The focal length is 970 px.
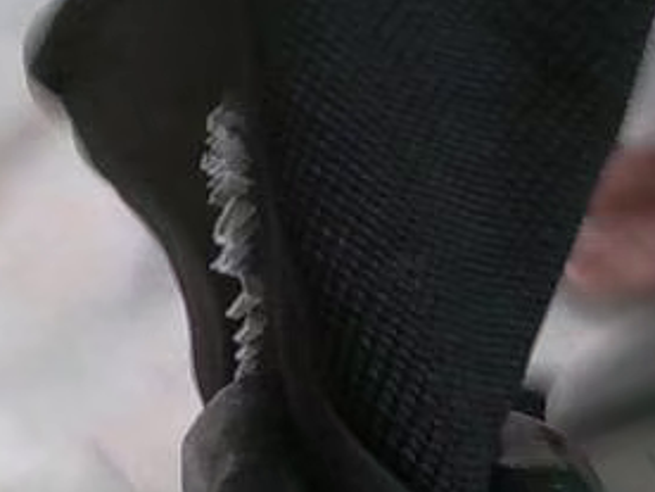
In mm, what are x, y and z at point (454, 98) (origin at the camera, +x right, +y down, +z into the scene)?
(9, -11, 73)

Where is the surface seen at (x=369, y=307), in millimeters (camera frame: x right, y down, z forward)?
(3, 4, 67)

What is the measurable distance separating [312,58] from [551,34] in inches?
0.70

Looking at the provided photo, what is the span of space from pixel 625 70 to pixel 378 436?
0.034 meters

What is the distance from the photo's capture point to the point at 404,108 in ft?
0.236

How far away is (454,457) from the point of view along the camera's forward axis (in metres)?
0.065

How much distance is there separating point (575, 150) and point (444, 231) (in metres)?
0.012

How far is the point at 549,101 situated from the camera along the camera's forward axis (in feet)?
0.238

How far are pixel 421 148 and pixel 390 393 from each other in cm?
1.8

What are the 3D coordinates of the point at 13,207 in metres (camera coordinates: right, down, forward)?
(-0.328, -0.039, 1.007)

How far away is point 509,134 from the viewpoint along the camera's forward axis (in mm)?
72

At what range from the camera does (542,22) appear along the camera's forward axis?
7.4 cm

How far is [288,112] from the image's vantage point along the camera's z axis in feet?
0.229

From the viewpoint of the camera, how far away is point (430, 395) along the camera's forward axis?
0.067 meters

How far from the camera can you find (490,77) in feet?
0.240

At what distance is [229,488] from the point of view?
6.5cm
